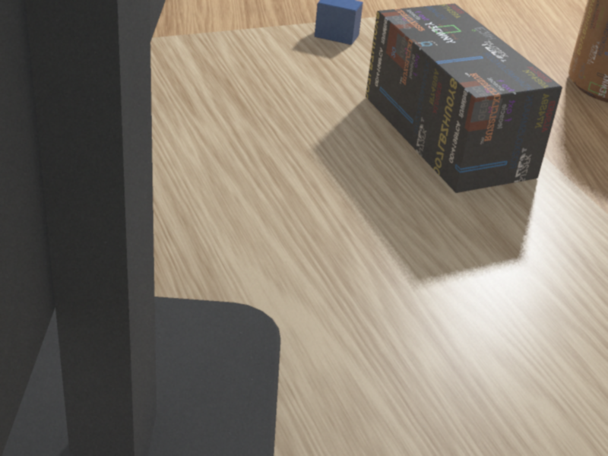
Is the block at x=338, y=20 set back farther from the camera than the box at x=460, y=96?
(A) Yes (B) No
(A) Yes
What's the distance from my viewpoint to the spot at pixel x=71, y=70?
(A) 53.9 centimetres (B) 109.0 centimetres (C) 26.7 centimetres (D) 13.2 centimetres
(C) 26.7 centimetres
Camera-to-spot at pixel x=543, y=93 range?
(A) 253.9 centimetres (B) 122.7 centimetres (C) 28.6 centimetres (D) 59.3 centimetres
(D) 59.3 centimetres
Please report the distance between the lens and the spot at pixel x=148, y=251.
(A) 17.1 centimetres (B) 35.7 centimetres
(B) 35.7 centimetres
I want to know how far the spot at pixel x=52, y=334 is from the camera.
(A) 76.5 centimetres (B) 16.9 centimetres (C) 28.0 centimetres (D) 46.3 centimetres
(D) 46.3 centimetres
distance the box at x=460, y=96 and the block at x=338, y=20
(A) 159.9 centimetres (B) 22.1 centimetres (C) 82.7 centimetres (D) 42.7 centimetres
(B) 22.1 centimetres
Distance of the spot at pixel x=36, y=136 from the lens?
(A) 28.4 centimetres (B) 17.0 centimetres (C) 47.2 centimetres
(A) 28.4 centimetres
